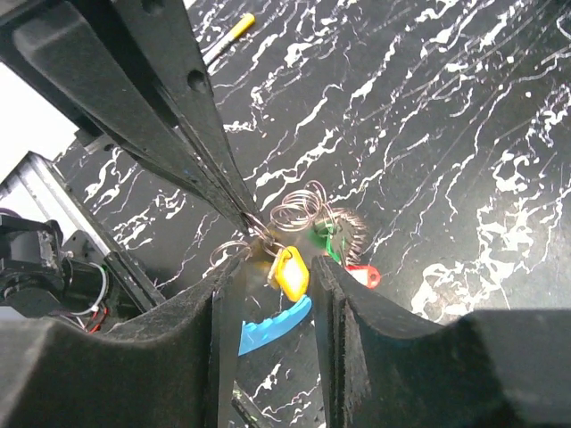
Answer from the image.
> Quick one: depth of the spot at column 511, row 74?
About 36.4 cm.
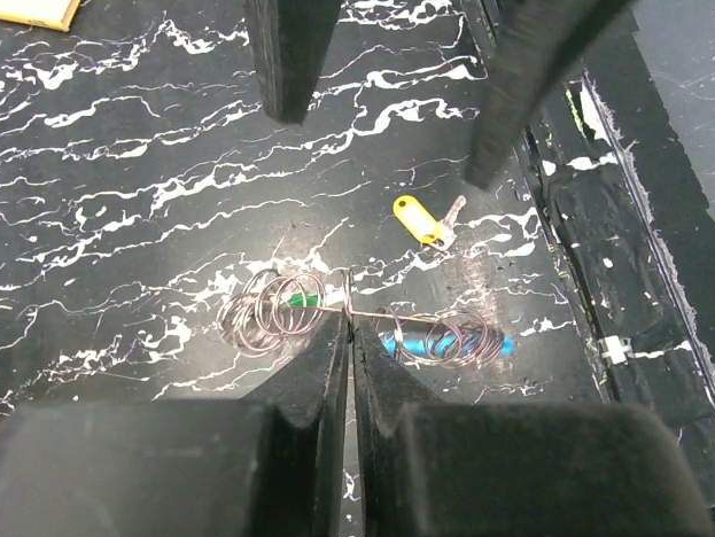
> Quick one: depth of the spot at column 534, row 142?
About 39.8 cm.
